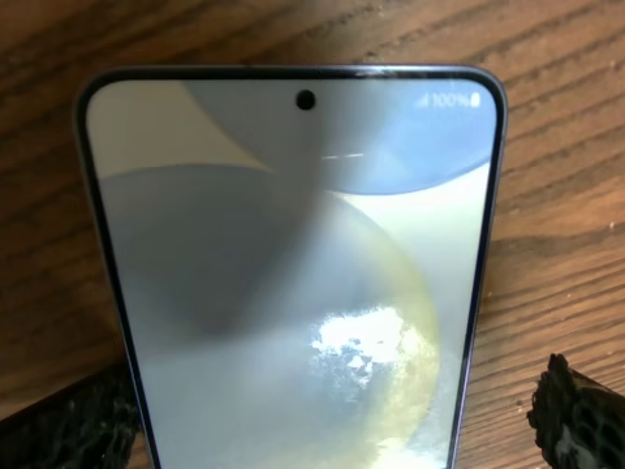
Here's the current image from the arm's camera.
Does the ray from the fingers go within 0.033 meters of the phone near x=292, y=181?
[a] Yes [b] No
[b] No

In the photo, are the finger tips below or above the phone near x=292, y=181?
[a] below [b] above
[a] below

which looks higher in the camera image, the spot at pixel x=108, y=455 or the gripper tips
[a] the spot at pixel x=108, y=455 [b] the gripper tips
[b] the gripper tips

